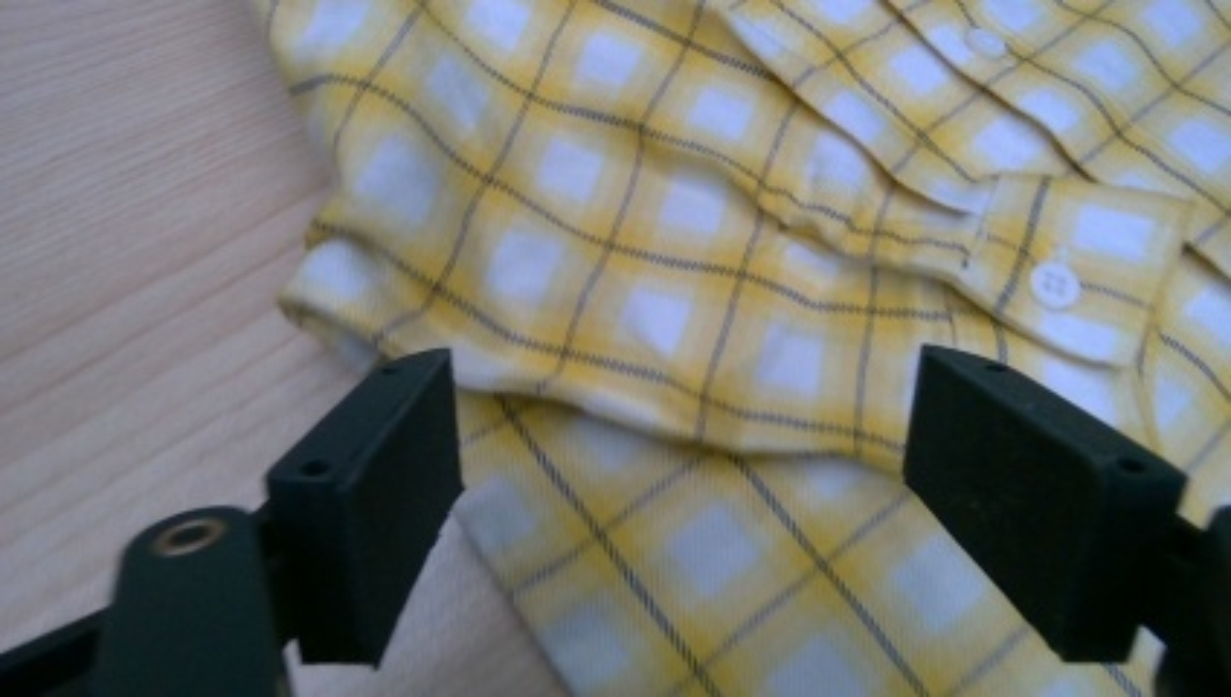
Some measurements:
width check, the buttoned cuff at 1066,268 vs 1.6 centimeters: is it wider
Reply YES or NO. YES
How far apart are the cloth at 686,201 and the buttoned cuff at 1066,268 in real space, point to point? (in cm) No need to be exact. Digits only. 8
